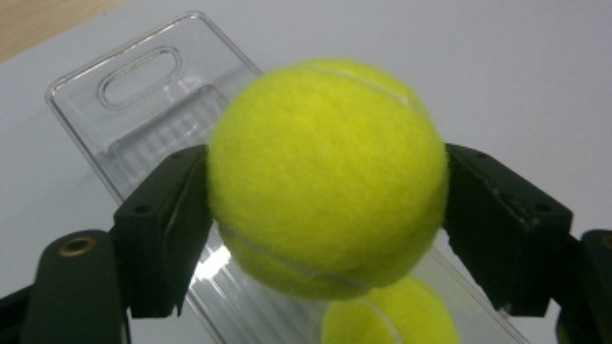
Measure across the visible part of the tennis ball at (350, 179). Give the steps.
Physical span ≈ 5.3 cm
Opposite edges: (209, 179), (446, 179)
Apparent span = 446 - 209 = 237 px
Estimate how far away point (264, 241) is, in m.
0.070
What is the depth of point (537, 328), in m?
0.226
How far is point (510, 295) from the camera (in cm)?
6.2
